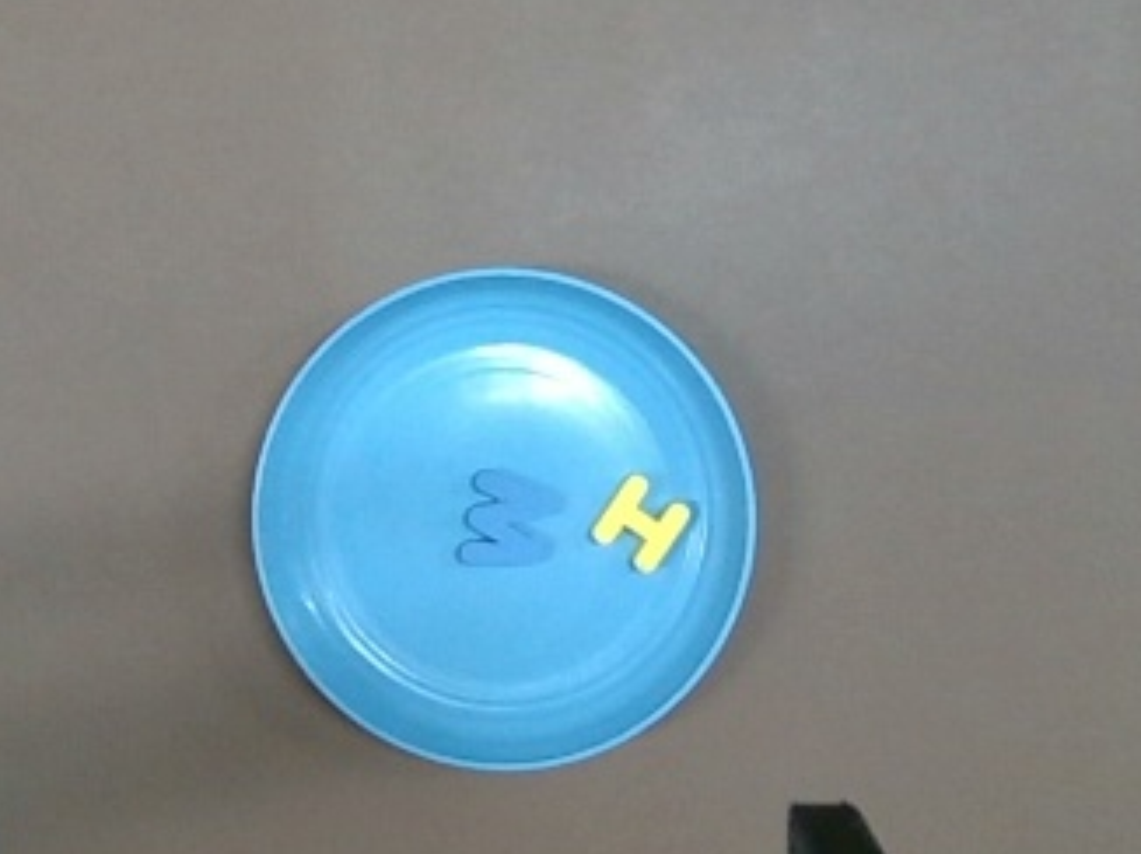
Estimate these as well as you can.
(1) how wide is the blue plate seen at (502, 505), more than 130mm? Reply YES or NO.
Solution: YES.
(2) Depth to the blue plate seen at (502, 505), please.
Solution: 54.7cm.
